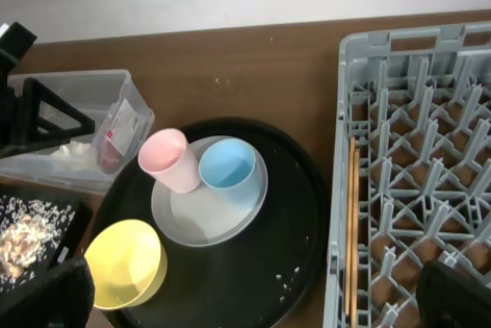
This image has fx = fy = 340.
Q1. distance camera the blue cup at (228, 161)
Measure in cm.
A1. 48.0 centimetres

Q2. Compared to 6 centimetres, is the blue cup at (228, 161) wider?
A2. yes

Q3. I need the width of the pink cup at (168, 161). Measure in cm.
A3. 7.0 centimetres

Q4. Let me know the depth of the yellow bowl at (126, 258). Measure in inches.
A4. 19.6 inches

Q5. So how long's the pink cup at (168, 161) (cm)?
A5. 9.8 centimetres

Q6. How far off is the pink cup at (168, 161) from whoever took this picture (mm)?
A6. 508 millimetres

